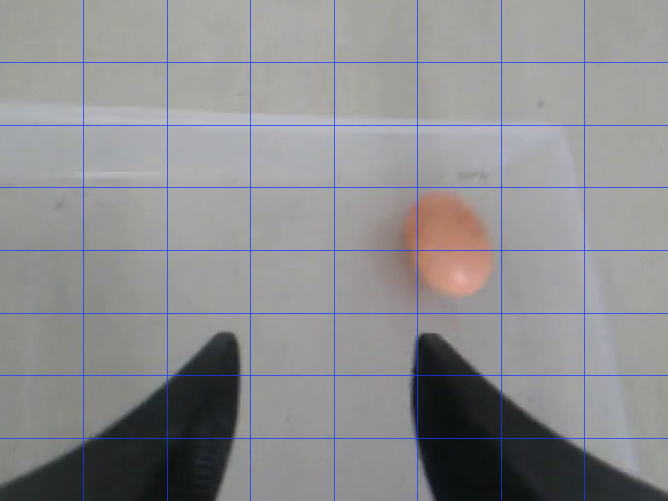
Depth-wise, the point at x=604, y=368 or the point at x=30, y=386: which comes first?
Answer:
The point at x=30, y=386.
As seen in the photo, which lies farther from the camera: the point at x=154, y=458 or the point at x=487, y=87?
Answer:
The point at x=487, y=87.
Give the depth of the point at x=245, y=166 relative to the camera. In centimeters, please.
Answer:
28.2 cm.
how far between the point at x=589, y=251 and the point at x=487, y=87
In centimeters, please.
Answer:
13.0 cm.
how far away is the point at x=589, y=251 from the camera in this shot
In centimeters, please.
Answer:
36.3 cm.
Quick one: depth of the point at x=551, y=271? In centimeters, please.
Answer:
34.7 cm.
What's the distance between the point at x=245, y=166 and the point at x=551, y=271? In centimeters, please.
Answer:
20.7 cm.
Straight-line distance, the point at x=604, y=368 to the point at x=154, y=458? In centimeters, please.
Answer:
34.2 cm.
